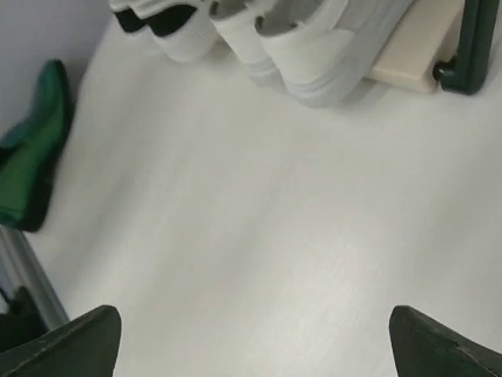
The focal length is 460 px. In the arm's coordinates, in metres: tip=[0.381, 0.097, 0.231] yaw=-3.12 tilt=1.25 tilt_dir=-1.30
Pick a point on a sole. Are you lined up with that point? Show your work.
Sole: at (328, 91)
Where the gripper would land if it went straight down: (441, 358)
Error right in the picture ≈ -0.053 m
Error up in the picture ≈ 0.211 m
Picture right, in the arm's axes = (cos(yaw), sin(yaw)) = (cos(-3.12), sin(-3.12)) = (-1.000, -0.022)
Picture up, in the arm's axes = (-sin(yaw), cos(yaw)) = (0.022, -1.000)
Move = error right * picture right + error up * picture up = -0.053 * (-1.000, -0.022) + 0.211 * (0.022, -1.000) = (0.058, -0.210) m
Target = tip + move = (0.381, 0.097) + (0.058, -0.210) = (0.439, -0.113) m
Length of the move = sqrt(0.058^2 + (-0.210)^2) = 0.218 m
Lined up (within 0.02 m)? 0.218 >= 0.02, so no
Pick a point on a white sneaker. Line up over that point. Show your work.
White sneaker: at (328, 27)
Where the gripper would land if it went straight down: (441, 358)
Error right in the picture ≈ -0.031 m
Error up in the picture ≈ 0.233 m
Picture right, in the arm's axes = (cos(yaw), sin(yaw)) = (cos(-3.12), sin(-3.12)) = (-1.000, -0.022)
Picture up, in the arm's axes = (-sin(yaw), cos(yaw)) = (0.022, -1.000)
Move = error right * picture right + error up * picture up = -0.031 * (-1.000, -0.022) + 0.233 * (0.022, -1.000) = (0.036, -0.232) m
Target = tip + move = (0.381, 0.097) + (0.036, -0.232) = (0.417, -0.135) m
Length of the move = sqrt(0.036^2 + (-0.232)^2) = 0.235 m
Lined up already (within 0.02 m)? 0.235 >= 0.02, so no
